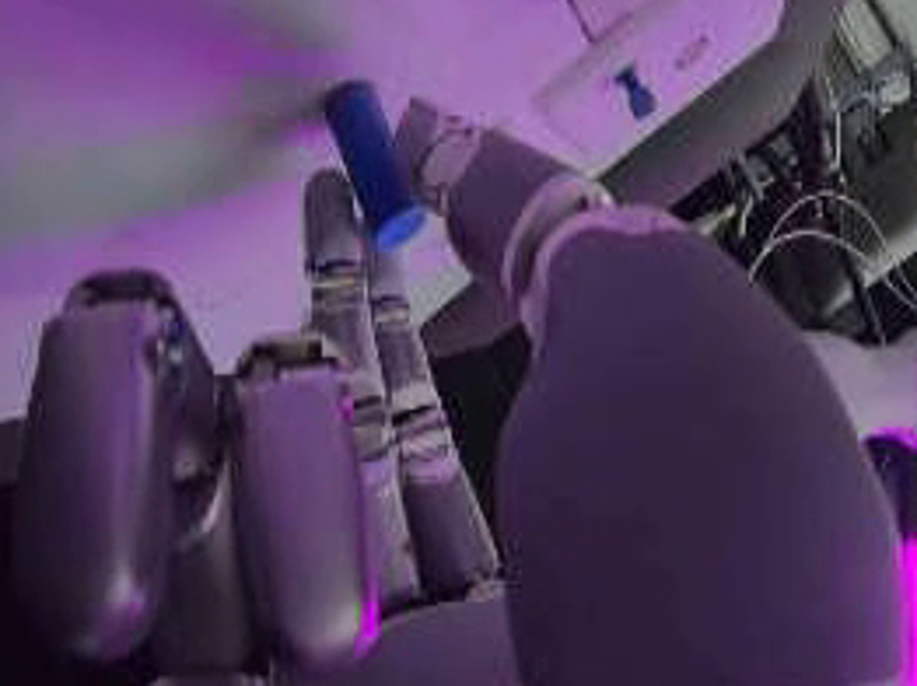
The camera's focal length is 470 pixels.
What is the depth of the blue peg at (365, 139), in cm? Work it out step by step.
Physical span ≈ 4.1 cm
Edge pixels: (344, 82), (405, 242)
Apparent span = √((405 − 344)² + (242 − 82)²) = 171 px
Depth = focal length × physical span ÷ apparent span = 470 × 4.1 ÷ 171 = 11.3 cm
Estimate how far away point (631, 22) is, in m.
0.181
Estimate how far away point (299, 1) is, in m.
0.101
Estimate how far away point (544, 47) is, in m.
0.177
